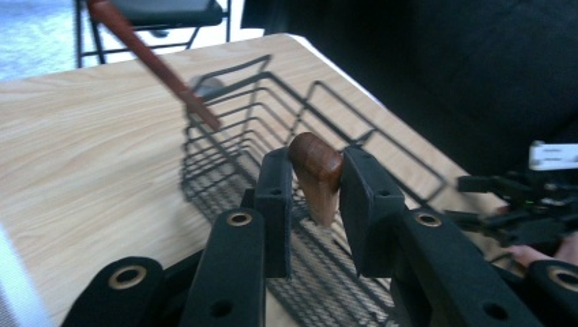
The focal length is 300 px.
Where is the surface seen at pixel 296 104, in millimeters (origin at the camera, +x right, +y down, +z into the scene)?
(11, -89, 443)

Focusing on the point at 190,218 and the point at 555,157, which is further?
the point at 555,157

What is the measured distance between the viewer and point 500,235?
0.315 metres

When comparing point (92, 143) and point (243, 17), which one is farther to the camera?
point (243, 17)

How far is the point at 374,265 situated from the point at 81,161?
0.978 feet

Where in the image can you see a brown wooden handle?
(315, 169)

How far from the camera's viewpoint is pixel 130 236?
24.9cm

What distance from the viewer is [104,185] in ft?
0.887

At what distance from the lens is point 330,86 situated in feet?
1.636

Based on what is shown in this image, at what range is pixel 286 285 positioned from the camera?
258 mm

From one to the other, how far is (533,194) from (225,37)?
3.194ft

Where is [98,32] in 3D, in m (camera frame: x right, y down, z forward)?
(-0.505, -0.350, 0.779)

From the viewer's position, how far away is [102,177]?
27.5 cm

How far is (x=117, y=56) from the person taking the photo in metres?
1.217

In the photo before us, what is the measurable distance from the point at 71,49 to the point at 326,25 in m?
1.144

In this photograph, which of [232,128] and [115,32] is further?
[232,128]

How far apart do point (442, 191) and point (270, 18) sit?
4.165 ft

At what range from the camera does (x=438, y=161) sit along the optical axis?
1.503ft
